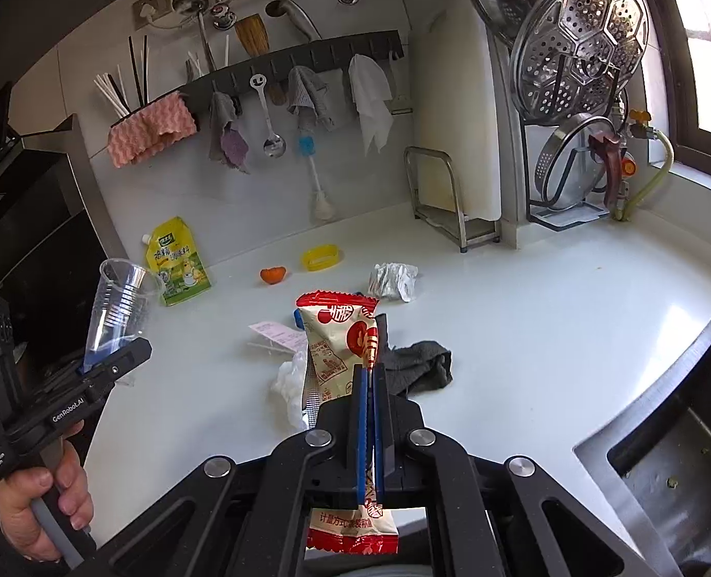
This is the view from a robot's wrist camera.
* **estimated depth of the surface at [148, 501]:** 23.1 centimeters
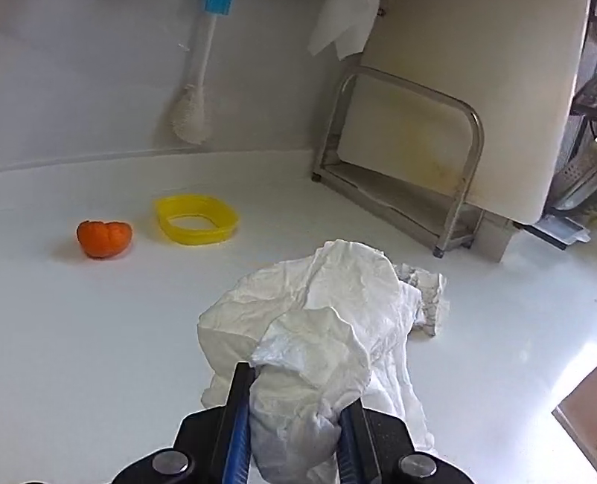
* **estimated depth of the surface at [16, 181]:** 37.0 centimeters
